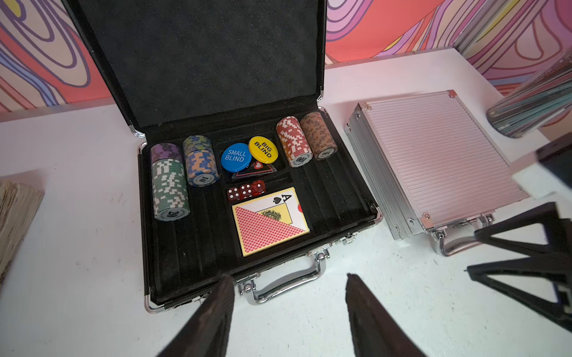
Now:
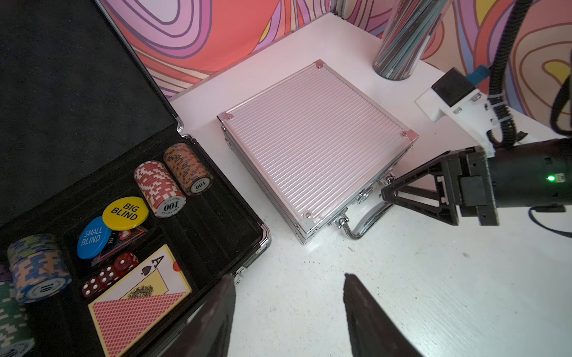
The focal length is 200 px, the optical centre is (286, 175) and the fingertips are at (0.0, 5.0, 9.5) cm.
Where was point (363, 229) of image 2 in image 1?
[450, 251]
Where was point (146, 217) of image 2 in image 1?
[275, 160]
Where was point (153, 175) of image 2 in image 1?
[297, 129]
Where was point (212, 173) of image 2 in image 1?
[337, 147]
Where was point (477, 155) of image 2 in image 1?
out of view
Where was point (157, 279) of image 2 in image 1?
[285, 210]
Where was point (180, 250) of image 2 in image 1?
[299, 197]
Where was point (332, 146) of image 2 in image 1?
[456, 168]
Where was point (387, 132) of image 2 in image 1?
[505, 178]
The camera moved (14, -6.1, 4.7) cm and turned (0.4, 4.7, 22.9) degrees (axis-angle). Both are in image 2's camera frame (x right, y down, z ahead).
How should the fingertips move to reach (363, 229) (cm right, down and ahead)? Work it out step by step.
Match in image 1: (450, 251)
Lens distortion: small
With the camera's turn undone = (450, 251) rotated by (-0.4, -4.7, -22.9) degrees = (440, 185)
Parallax in x = 440 - 363 = 77 px
Pixels from centre = 440 - 286 = 154 px
Depth = (focal length · move right - pixels from centre · move ahead) / parallax = (200 · 14 - 154 · 4.7) / 77 = (2800 - 723.8) / 77 = 2076.2 / 77 = 27.0 cm
Right of the camera ≈ 10.4 cm
Down from the camera ≈ 6.8 cm
From the fingertips = (right, down, depth) - fingertips = (10.4, 6.8, 27.0) - (0.0, 5.0, 9.5) = (10.4, 1.8, 17.5) cm
Is that point where the fingertips would close? no
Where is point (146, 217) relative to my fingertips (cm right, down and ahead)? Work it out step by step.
Match in image 1: (275, 160)
Lens distortion: small
With the camera's turn undone = (275, 160) rotated by (-0.4, -4.7, -22.9) degrees = (254, 170)
Parallax in x = 254 - 146 = 108 px
Pixels from centre = 254 - 286 = -32 px
Depth = (focal length · move right - pixels from centre · move ahead) / parallax = (200 · 14 - (-32) · 4.7) / 108 = (2800 - (-150.4)) / 108 = 2950.4 / 108 = 27.3 cm
Right of the camera ≈ -19.2 cm
Down from the camera ≈ 5.4 cm
From the fingertips = (right, down, depth) - fingertips = (-19.2, 5.4, 27.3) - (0.0, 5.0, 9.5) = (-19.2, 0.4, 17.8) cm
Is that point where the fingertips would close? no
